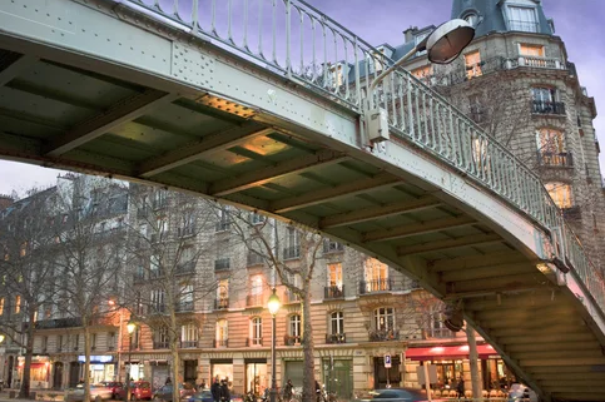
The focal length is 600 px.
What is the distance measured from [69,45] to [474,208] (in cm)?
702

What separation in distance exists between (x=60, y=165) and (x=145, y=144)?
1167 millimetres

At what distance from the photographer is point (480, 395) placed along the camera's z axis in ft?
65.0

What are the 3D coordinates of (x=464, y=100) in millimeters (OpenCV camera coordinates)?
(8738, -5430, 32726)

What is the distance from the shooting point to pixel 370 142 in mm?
7996

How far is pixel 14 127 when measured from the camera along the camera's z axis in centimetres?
718

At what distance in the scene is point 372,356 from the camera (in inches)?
1458

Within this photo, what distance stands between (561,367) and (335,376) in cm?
2430

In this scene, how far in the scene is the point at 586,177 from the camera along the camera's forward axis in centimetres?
3798

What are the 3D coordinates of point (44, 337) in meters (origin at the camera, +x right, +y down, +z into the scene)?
(-26.93, 14.25, 61.70)

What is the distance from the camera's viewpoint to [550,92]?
125 ft

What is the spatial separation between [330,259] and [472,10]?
20.6 meters

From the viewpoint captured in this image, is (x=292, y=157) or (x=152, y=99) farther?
(x=292, y=157)

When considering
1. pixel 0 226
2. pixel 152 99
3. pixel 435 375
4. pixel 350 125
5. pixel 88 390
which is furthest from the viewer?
pixel 0 226

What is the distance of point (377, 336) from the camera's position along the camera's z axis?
36.8m

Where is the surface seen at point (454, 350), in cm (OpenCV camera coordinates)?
(849, 836, 3405)

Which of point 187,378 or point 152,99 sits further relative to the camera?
point 187,378

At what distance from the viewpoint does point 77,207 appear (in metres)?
38.5

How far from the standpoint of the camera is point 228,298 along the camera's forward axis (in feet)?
149

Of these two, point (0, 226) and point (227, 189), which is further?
point (0, 226)

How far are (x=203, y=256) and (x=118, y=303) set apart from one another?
11.4 m

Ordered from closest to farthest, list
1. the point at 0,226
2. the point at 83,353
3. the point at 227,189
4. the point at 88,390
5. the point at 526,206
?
the point at 227,189, the point at 526,206, the point at 88,390, the point at 0,226, the point at 83,353

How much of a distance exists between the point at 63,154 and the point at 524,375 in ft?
43.7
